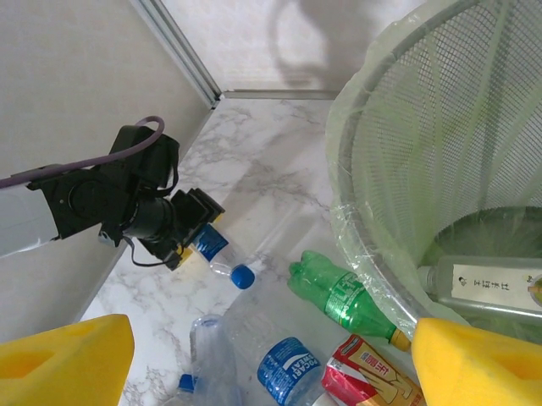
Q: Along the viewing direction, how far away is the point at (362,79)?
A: About 21.4 centimetres
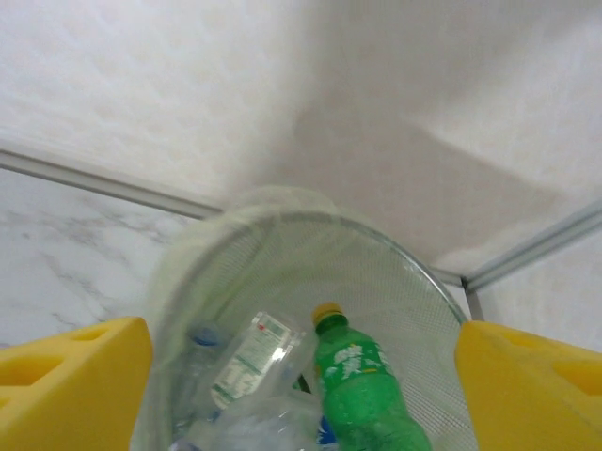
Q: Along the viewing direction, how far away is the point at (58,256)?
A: About 46.6 centimetres
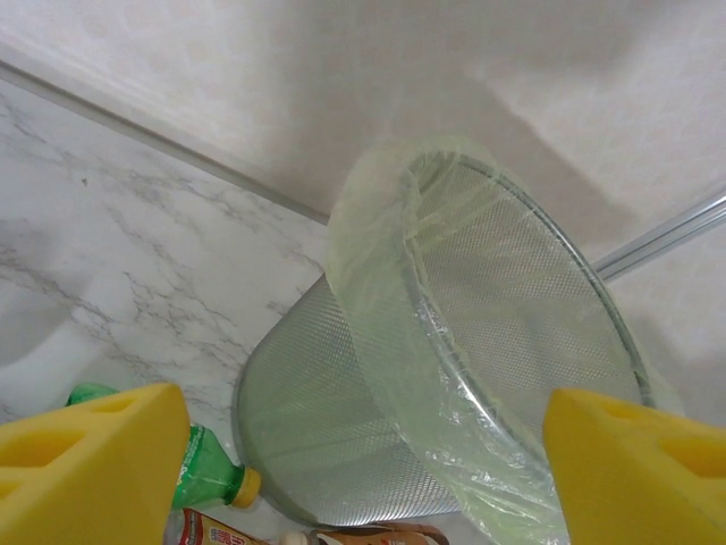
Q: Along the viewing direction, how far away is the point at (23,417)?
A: About 32.7 centimetres
